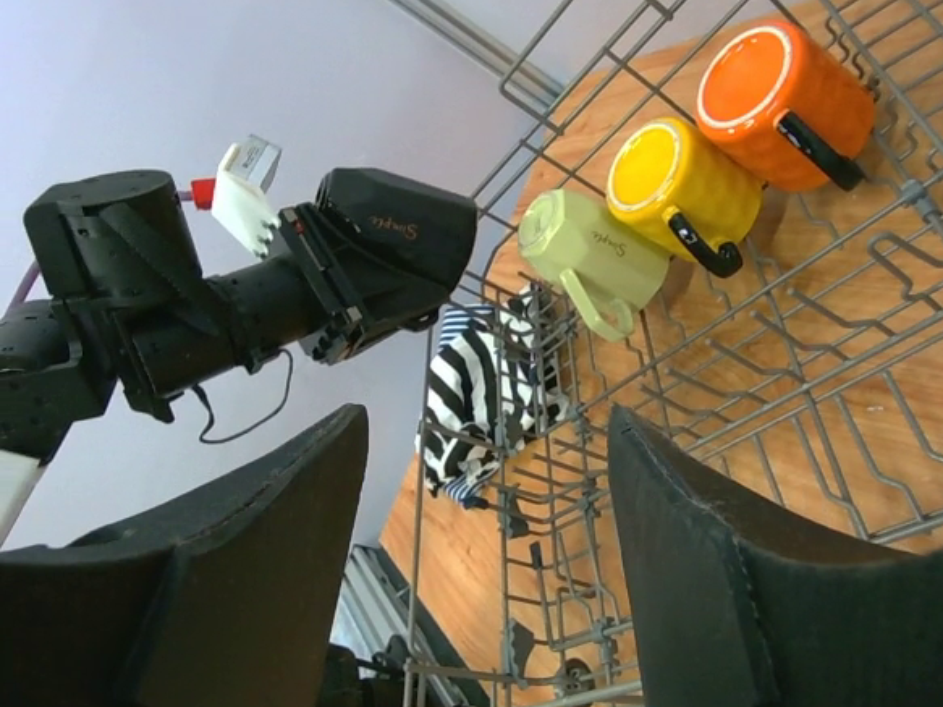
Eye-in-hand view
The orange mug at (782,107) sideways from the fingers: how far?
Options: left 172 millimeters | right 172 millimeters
right 172 millimeters
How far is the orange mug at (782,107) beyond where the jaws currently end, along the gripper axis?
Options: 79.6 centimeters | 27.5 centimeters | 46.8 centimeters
27.5 centimeters
